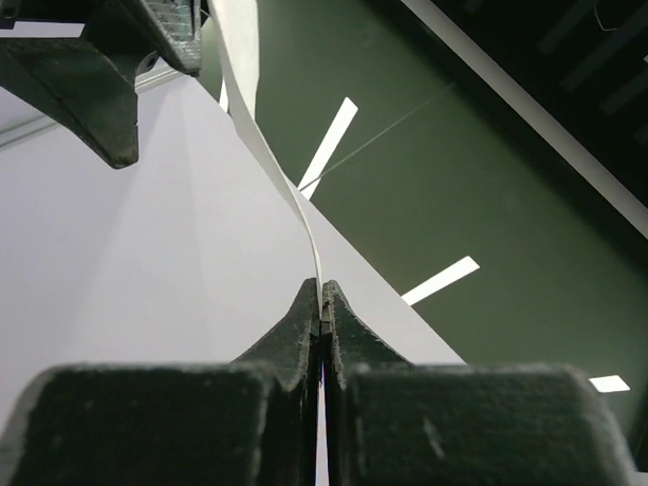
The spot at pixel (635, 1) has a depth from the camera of 1.21 m.
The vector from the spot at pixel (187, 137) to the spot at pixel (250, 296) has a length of 0.38 m.
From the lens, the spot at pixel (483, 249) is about 1.21 m away.
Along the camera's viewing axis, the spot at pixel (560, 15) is 1.35 m out.
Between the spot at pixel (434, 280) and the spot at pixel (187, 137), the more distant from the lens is the spot at pixel (434, 280).
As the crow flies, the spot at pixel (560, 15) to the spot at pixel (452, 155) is 0.61 m.
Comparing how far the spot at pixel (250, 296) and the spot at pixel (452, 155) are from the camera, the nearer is the spot at pixel (250, 296).
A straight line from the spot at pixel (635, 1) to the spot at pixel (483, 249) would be 0.87 m long.
